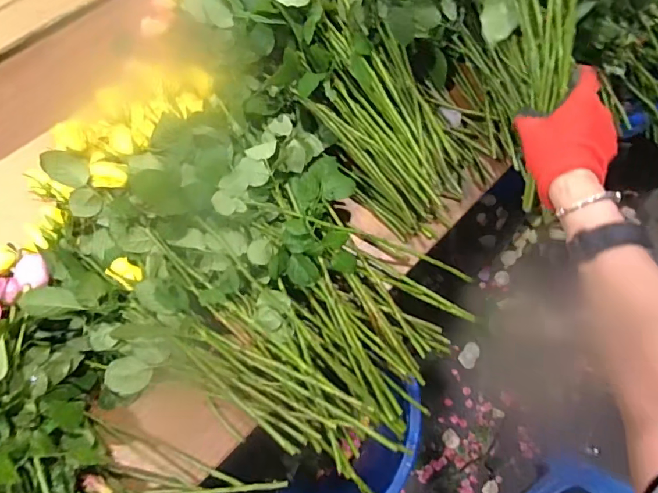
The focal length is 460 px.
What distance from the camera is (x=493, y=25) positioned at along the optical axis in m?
0.490

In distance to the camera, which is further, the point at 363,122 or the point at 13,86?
the point at 13,86

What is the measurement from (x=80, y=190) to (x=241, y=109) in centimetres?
22.9

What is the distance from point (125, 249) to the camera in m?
0.597

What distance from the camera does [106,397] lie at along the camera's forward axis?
630 millimetres

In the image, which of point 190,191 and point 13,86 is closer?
point 190,191

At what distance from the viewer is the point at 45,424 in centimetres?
54.7

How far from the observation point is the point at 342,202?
717 mm

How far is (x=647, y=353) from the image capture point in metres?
0.337

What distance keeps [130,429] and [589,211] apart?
61.4 cm

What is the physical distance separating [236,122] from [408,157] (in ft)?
0.806

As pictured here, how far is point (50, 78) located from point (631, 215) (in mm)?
1704

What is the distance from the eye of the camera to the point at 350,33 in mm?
635

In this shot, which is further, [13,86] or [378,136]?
[13,86]

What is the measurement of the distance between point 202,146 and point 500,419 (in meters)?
1.239

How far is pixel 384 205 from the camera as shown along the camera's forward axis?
69.8 cm

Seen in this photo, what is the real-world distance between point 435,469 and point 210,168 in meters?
1.146

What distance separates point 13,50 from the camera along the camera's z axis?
808 millimetres

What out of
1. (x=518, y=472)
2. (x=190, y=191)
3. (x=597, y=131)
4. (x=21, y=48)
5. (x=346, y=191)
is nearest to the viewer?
(x=597, y=131)

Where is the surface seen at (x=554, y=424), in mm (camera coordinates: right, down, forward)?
(669, 527, 1344)

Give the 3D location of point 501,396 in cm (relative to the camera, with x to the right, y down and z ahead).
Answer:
(54.4, 47.0, 142.6)

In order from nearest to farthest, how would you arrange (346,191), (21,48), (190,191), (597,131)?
(597,131) < (190,191) < (346,191) < (21,48)

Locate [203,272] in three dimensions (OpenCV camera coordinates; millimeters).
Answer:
(-164, 34, 602)
